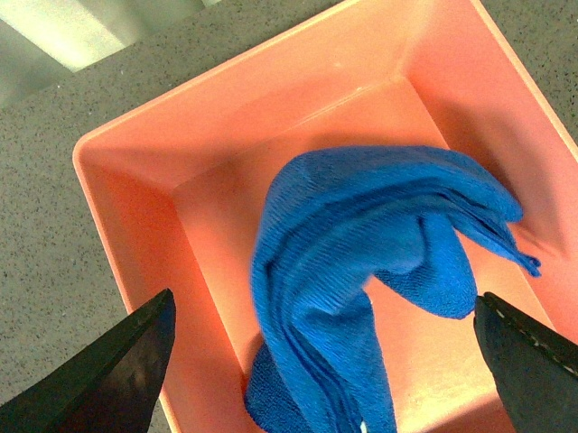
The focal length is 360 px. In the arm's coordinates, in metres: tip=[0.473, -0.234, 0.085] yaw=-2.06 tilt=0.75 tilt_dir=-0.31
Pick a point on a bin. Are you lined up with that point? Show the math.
Bin: at (126, 217)
Where the gripper would land if lowered vertically: (331, 299)
Gap right in the image ~ -0.132 m
Gap up in the image ~ 0.049 m
Image right, in the arm's axes = (cos(yaw), sin(yaw)) = (cos(-2.06), sin(-2.06)) = (-0.470, -0.883)
Image up, in the arm's axes = (-sin(yaw), cos(yaw)) = (0.883, -0.470)
Move = gap right * image right + gap up * image up = -0.132 * (-0.470, -0.883) + 0.049 * (0.883, -0.470) = (0.105, 0.094) m
Goal = tip + move = (0.473, -0.234) + (0.105, 0.094) = (0.578, -0.140) m
Length of the move = sqrt(0.105**2 + 0.094**2) = 0.141 m
Lined up (within 0.02 m)? 0.141 >= 0.02, so no
